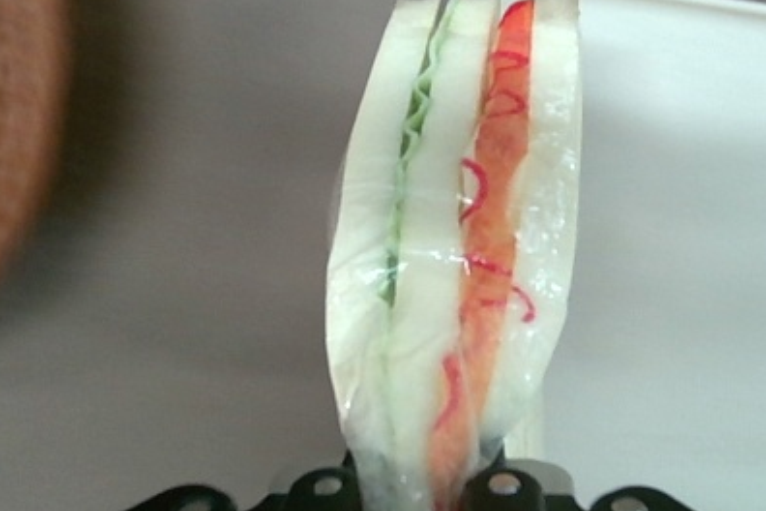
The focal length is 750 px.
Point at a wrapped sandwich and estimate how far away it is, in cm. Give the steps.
Position in the image: (457, 273)
Opposite edges: (327, 306), (563, 320)
Size in the image = √((563 − 327)² + (320 − 306)²) = 236 px
Physical size ≈ 4.5 cm
Distance from the camera = focal length × physical size / size in the image = 750 × 4.5 / 236 = 14.3 cm
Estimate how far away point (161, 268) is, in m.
0.306
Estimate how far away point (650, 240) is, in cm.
29.3
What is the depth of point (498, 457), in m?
0.130
